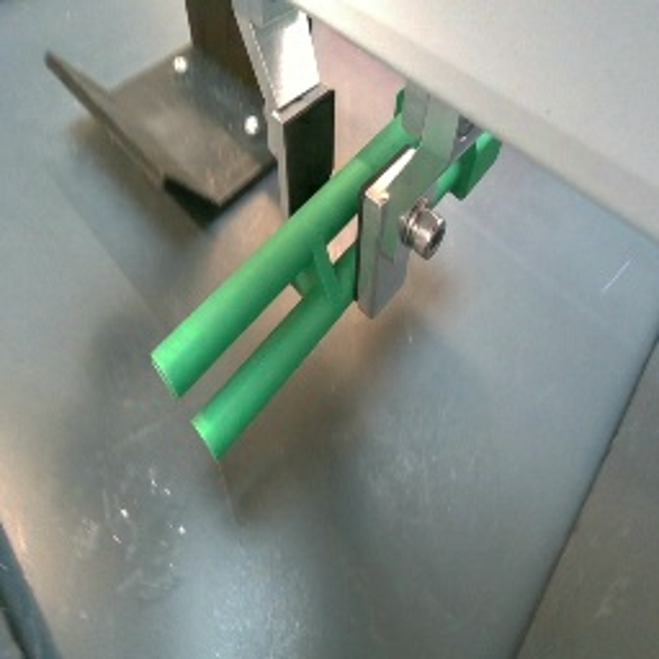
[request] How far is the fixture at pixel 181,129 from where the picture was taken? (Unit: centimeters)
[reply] Depth: 25.4cm.
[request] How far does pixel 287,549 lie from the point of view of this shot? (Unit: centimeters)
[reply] I'd estimate 15.5cm.
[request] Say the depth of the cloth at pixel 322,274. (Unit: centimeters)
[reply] I can't see the cloth here.
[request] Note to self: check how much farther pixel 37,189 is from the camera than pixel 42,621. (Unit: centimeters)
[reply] 9.6cm, approximately.
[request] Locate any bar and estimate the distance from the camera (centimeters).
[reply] 271,364, 13.6cm
